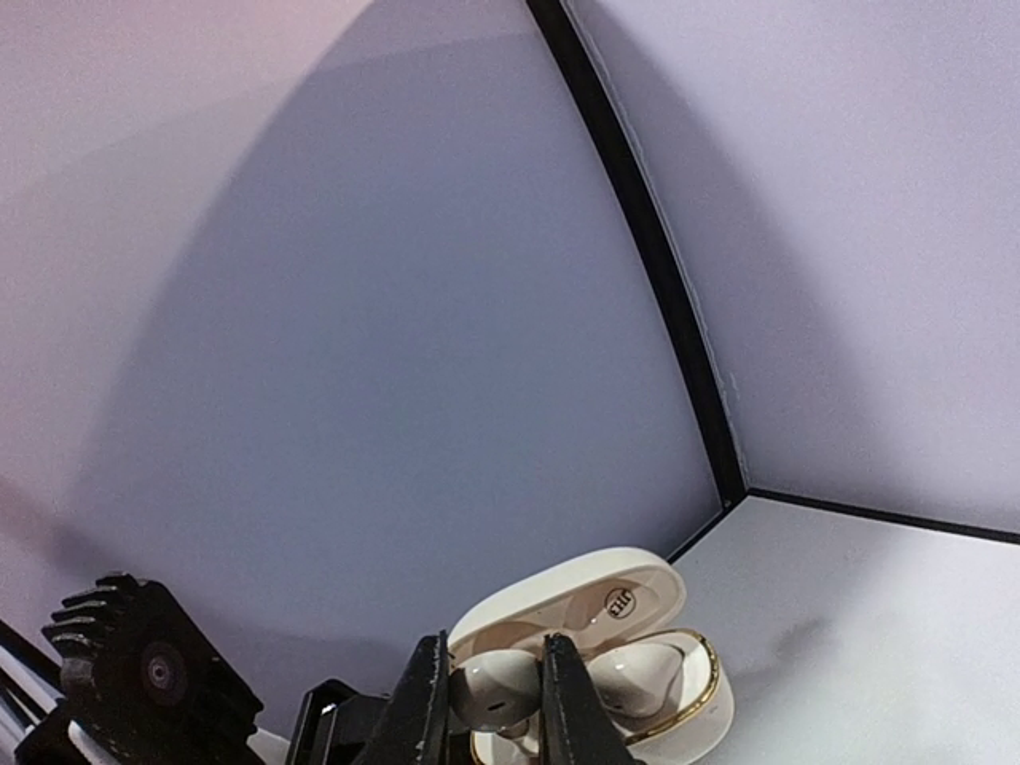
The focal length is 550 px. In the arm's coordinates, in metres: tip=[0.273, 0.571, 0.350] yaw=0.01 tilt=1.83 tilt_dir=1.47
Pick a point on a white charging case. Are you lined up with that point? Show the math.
White charging case: at (611, 598)
Going straight down, the gripper lands: below the picture
Gap right in the picture: about 0.024 m
Gap up in the picture: about 0.020 m
Picture right, in the arm's axes = (cos(yaw), sin(yaw)) = (cos(0.01), sin(0.01)) = (1.000, 0.010)
Picture up, in the arm's axes = (-sin(yaw), cos(yaw)) = (-0.010, 1.000)
Move = gap right * picture right + gap up * picture up = 0.024 * (1.000, 0.010) + 0.020 * (-0.010, 1.000) = (0.024, 0.020) m
New position = tip + move = (0.273, 0.571) + (0.024, 0.020) = (0.297, 0.591) m
Distance to move = sqrt(0.024^2 + 0.020^2) = 0.031 m
Lined up (within 0.02 m)? 0.031 >= 0.02, so no
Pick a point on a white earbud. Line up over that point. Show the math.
White earbud: at (639, 676)
Going straight down, the gripper lands: below the picture
Gap right in the picture: about 0.024 m
Gap up in the picture: about 0.014 m
Picture right, in the arm's axes = (cos(yaw), sin(yaw)) = (cos(0.01), sin(0.01)) = (1.000, 0.010)
Picture up, in the arm's axes = (-sin(yaw), cos(yaw)) = (-0.010, 1.000)
Move = gap right * picture right + gap up * picture up = 0.024 * (1.000, 0.010) + 0.014 * (-0.010, 1.000) = (0.024, 0.014) m
New position = tip + move = (0.273, 0.571) + (0.024, 0.014) = (0.297, 0.585) m
Distance to move = sqrt(0.024^2 + 0.014^2) = 0.028 m
Lined up before the move (within 0.02 m)? 0.028 >= 0.02, so no
